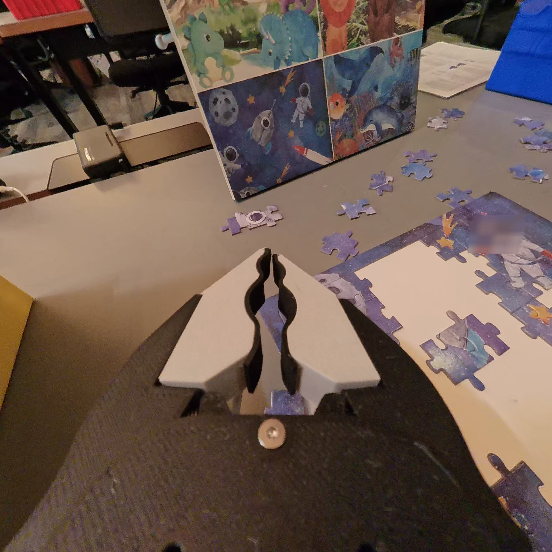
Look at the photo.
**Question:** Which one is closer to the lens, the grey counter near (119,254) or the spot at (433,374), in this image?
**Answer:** In this photo, of the grey counter near (119,254) and the spot at (433,374), the one closer to the camera is the spot at (433,374).

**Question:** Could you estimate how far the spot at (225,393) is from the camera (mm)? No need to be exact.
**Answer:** The spot at (225,393) is at a depth of 67 millimetres.

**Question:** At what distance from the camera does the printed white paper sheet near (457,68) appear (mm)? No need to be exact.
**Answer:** From the viewpoint of this photo, the printed white paper sheet near (457,68) is 482 millimetres away.

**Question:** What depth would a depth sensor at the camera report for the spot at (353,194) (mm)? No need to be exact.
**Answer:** The spot at (353,194) sits 284 millimetres from the camera.

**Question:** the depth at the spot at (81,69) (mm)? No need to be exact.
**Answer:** From where the picture was taken, the spot at (81,69) is about 2572 millimetres away.

